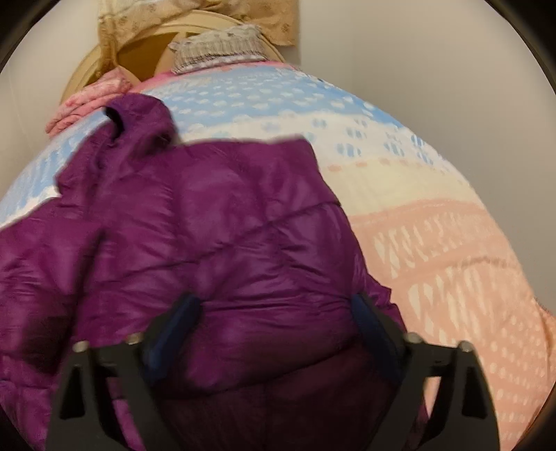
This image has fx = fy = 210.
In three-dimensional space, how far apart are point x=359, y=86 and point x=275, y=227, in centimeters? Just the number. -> 191.1
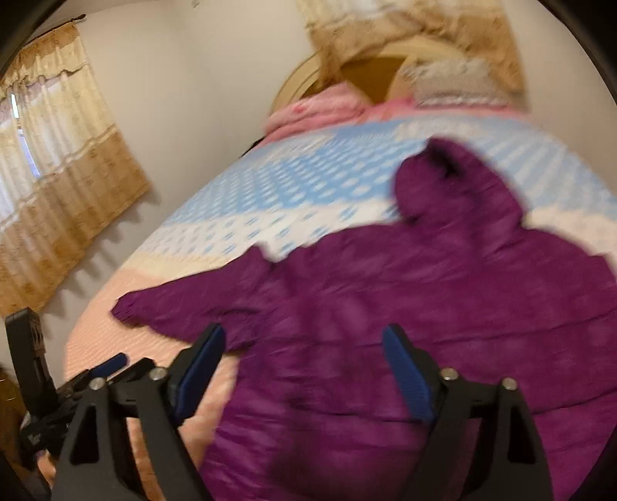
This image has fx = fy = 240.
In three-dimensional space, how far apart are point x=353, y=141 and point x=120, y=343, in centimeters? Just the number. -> 78.8
